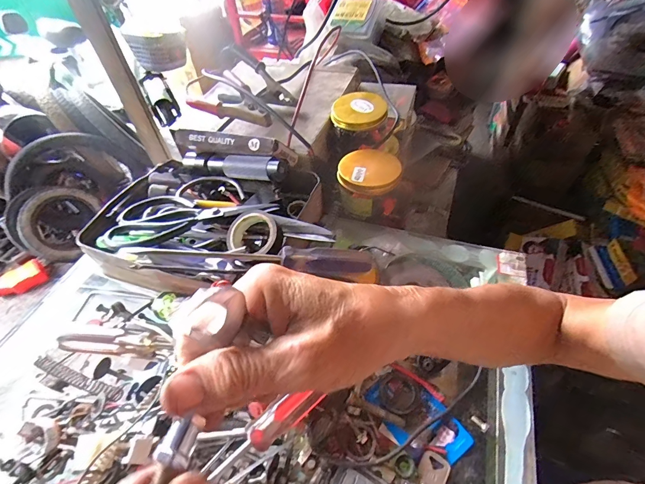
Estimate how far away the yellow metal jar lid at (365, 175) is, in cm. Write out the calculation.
Edges: (336, 171), (402, 171)
Real span ≈ 8.8 cm
Span in pixels = 402 − 336 = 66 px
Focal length ≈ 340 px
Depth = focal length × real span ÷ span in pixels = 340 × 8.8 ÷ 66 = 45.3 cm
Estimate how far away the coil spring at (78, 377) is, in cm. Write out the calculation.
Edges: (35, 360), (121, 397)
Real span ≈ 9.2 cm
Span in pixels = √((121 − 35)² + (397 − 360)²) = 94 px
Depth = focal length × real span ÷ span in pixels = 340 × 9.2 ÷ 94 = 33.3 cm
